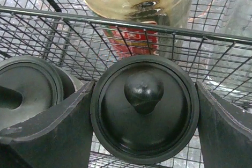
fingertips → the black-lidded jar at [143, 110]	0.04 m
